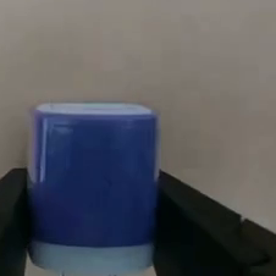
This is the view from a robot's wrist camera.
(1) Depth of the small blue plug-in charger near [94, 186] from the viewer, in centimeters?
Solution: Maybe 8.5 centimeters.
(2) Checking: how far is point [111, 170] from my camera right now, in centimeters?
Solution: 8.5 centimeters, roughly.
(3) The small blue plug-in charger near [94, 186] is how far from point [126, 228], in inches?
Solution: It's about 0.5 inches.
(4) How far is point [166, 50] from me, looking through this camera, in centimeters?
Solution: Around 12.3 centimeters.
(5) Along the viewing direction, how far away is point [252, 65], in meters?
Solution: I'd say 0.132 meters.
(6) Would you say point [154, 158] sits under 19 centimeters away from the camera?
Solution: Yes
